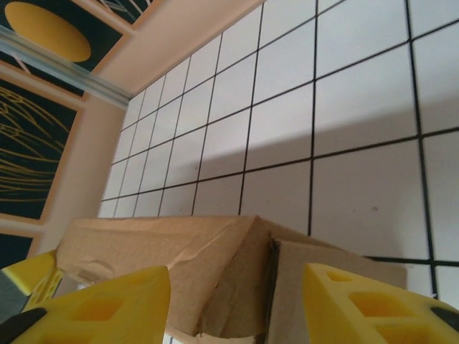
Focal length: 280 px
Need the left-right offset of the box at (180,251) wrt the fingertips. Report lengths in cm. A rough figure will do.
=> Left 3 centimetres.
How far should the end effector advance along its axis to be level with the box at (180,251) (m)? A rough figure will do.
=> Approx. 0.04 metres.
